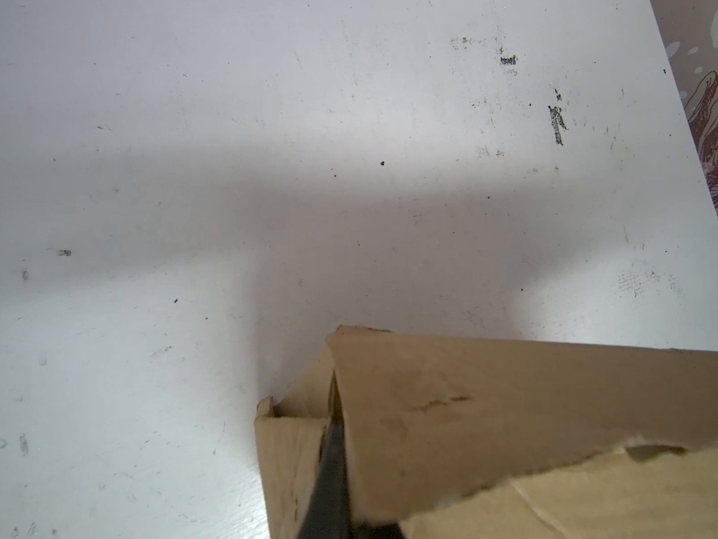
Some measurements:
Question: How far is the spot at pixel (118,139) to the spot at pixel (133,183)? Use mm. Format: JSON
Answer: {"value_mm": 32}

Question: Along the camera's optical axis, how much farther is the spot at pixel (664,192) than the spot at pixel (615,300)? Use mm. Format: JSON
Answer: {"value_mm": 62}

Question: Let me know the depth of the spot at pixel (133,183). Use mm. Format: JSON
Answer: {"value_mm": 210}

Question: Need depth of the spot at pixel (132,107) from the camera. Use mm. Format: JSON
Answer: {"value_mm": 214}

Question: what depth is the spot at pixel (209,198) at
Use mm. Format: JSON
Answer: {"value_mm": 227}

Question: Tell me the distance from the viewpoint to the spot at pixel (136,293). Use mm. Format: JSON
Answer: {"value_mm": 204}

